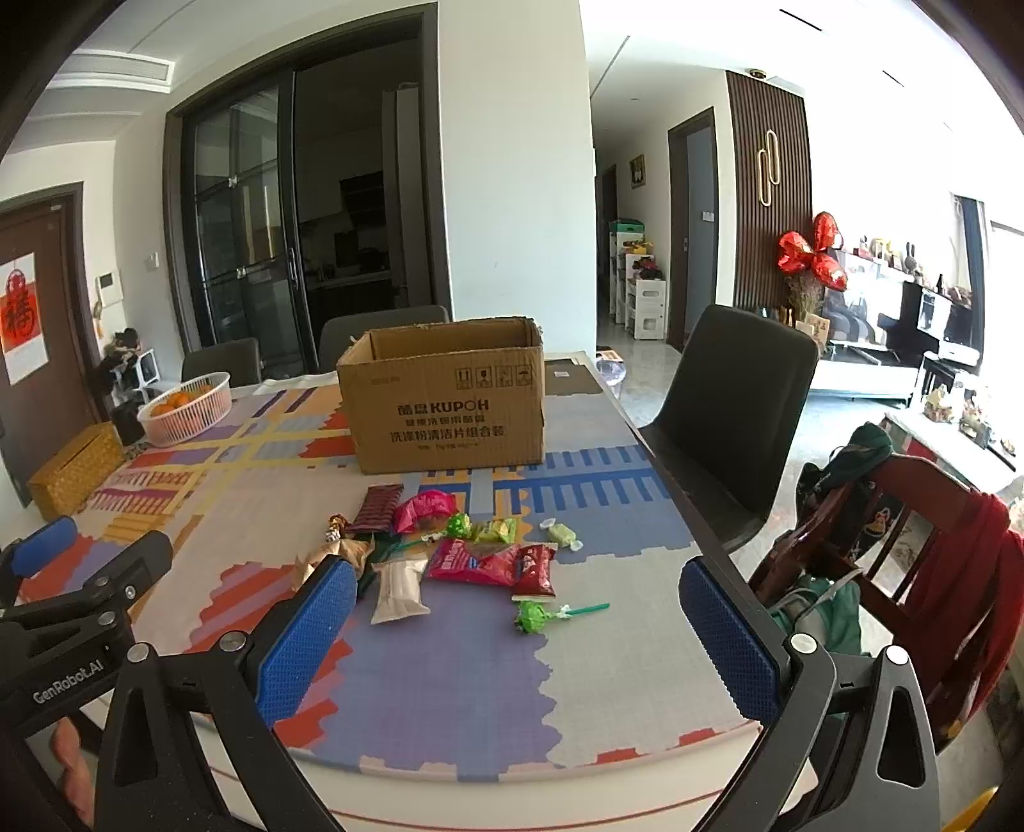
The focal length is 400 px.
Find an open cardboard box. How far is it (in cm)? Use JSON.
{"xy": [448, 409], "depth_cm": 43.9}
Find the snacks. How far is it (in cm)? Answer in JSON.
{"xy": [487, 563], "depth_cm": 32.4}
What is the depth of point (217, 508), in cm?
42.0
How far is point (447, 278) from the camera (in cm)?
149.7
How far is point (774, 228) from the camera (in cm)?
195.4
